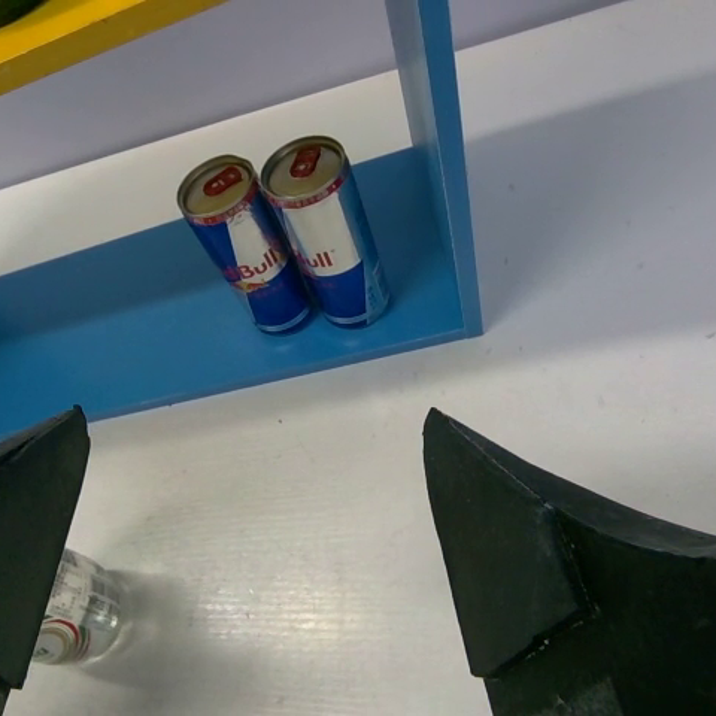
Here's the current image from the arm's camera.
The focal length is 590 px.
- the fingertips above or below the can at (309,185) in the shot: below
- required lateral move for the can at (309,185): right
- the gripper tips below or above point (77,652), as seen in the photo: above
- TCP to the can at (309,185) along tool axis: 20.5 cm
